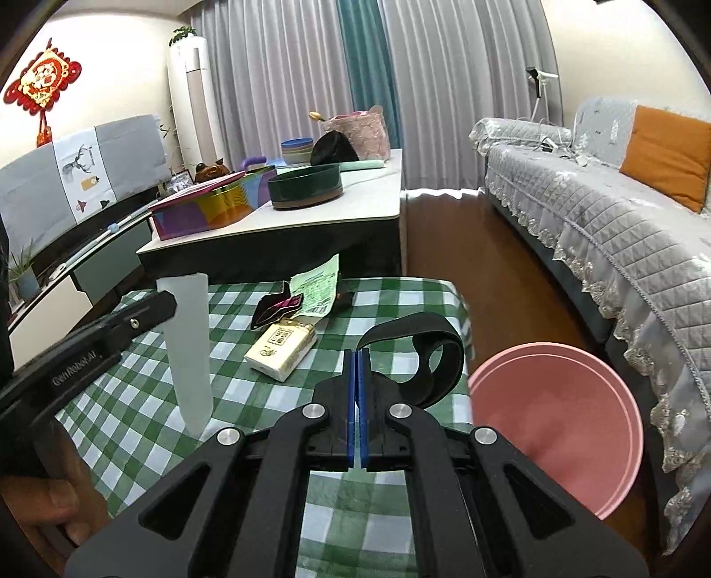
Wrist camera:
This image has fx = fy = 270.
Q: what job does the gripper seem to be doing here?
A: clearing litter off the table
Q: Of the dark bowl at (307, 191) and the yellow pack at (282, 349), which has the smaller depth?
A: the yellow pack
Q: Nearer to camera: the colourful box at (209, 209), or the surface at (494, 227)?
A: the colourful box at (209, 209)
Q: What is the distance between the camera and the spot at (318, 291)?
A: ~37.1 cm
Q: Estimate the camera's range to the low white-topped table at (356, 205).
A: ~43.1 cm
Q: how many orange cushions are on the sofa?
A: just one
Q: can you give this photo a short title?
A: gripper over a checkered tablecloth
